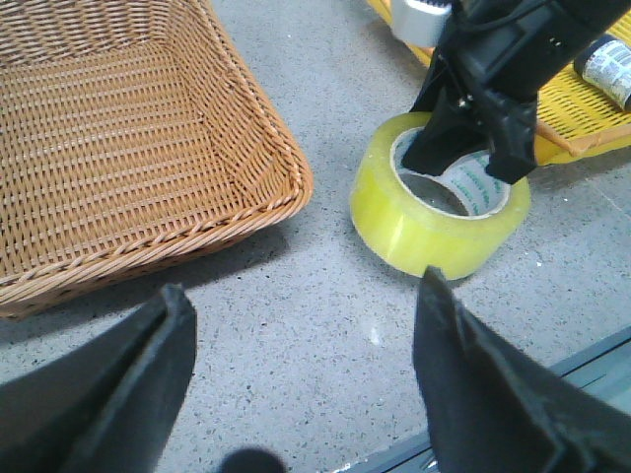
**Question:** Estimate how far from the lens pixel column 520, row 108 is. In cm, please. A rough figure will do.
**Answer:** approx. 27 centimetres

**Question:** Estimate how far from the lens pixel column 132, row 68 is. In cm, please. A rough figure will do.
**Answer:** approx. 47 centimetres

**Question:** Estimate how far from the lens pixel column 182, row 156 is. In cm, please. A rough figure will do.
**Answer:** approx. 40 centimetres

